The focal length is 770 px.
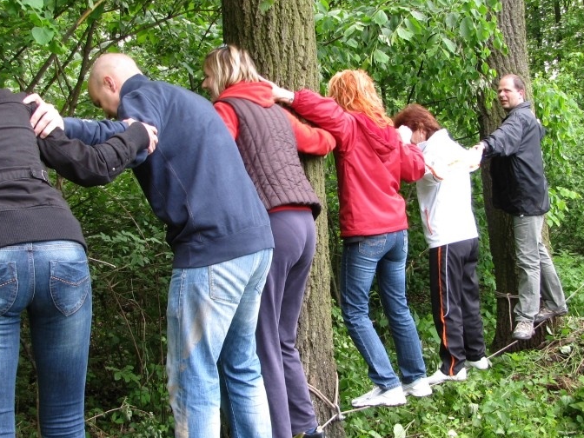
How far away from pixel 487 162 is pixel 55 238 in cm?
505

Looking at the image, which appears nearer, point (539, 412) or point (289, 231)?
point (289, 231)

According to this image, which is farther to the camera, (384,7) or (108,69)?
(384,7)

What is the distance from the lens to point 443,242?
205 inches

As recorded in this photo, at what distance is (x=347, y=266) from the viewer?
464 centimetres

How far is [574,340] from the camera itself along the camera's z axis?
22.1ft

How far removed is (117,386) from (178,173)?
3139 millimetres

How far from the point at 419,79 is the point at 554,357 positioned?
8.69ft

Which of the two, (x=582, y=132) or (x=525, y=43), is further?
(x=582, y=132)

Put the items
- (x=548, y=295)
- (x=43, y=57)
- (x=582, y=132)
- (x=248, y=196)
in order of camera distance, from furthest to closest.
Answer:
(x=582, y=132) → (x=548, y=295) → (x=43, y=57) → (x=248, y=196)

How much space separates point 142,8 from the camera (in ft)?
15.0

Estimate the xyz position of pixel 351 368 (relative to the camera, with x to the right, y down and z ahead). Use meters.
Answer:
(0.45, 1.14, 5.83)

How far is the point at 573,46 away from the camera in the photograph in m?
15.6

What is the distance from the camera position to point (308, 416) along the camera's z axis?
394 centimetres

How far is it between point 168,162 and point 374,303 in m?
5.69

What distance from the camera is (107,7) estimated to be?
426 centimetres

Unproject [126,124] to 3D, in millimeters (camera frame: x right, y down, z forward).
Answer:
(-652, -371, 3015)

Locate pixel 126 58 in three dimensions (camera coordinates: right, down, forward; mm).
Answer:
(-734, -711, 3396)

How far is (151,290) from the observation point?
18.7 ft

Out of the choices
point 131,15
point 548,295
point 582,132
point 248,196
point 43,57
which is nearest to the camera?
point 248,196

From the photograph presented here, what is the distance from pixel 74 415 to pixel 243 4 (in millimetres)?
2331

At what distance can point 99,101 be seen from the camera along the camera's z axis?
338cm

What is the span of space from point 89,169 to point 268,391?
4.70 ft
